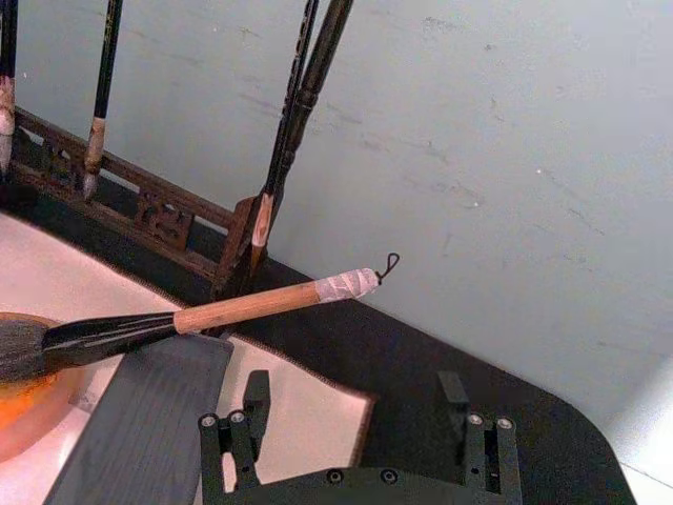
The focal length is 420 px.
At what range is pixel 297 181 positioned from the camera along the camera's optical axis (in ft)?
1.482

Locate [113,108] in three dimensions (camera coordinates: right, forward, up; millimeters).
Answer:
(-261, 485, 170)

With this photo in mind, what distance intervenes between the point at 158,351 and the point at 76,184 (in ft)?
0.577

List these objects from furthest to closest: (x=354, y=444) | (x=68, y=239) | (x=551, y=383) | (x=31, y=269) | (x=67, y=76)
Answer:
(x=67, y=76) > (x=551, y=383) > (x=68, y=239) > (x=31, y=269) > (x=354, y=444)

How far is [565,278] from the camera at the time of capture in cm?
40.9

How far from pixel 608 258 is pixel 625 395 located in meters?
0.158

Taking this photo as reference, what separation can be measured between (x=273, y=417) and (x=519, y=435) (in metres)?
0.232

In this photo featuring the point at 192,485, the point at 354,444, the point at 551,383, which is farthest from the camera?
the point at 551,383

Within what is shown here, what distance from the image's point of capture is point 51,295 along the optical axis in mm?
320

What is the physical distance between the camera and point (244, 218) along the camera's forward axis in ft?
0.950

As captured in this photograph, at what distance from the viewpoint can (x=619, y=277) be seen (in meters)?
0.395

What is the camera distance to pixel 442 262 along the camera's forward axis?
0.438m

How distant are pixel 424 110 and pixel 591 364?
0.316 meters

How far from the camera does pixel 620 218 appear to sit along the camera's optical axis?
0.376 metres

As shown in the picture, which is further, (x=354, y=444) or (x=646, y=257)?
(x=646, y=257)

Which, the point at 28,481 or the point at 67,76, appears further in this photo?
the point at 67,76

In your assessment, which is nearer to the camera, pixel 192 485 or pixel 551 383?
pixel 192 485

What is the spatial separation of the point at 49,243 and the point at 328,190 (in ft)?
0.868

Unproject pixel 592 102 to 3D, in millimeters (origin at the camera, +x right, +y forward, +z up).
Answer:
(221, 351, 129)

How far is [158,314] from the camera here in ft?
0.778

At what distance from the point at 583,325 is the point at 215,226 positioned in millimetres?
420

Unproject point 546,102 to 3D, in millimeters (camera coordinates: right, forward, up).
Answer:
(186, 360, 132)

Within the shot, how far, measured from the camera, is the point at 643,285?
392 mm
